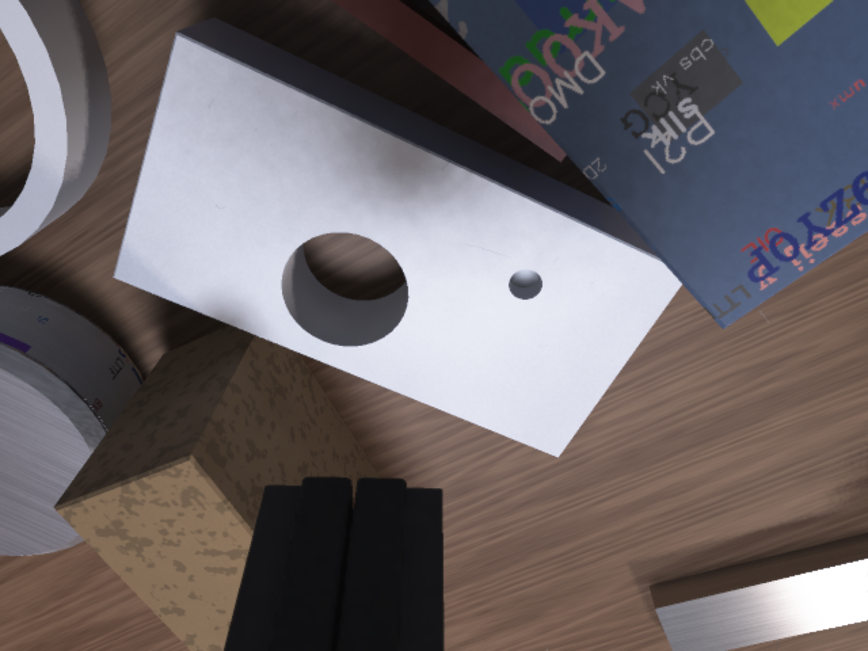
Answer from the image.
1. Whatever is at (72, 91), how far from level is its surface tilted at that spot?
90°
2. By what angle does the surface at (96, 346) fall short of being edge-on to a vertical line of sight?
0°
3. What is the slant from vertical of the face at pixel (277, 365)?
0°
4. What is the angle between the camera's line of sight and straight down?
30°
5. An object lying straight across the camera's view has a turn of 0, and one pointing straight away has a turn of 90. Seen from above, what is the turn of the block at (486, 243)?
25°
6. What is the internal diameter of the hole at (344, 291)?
3 cm
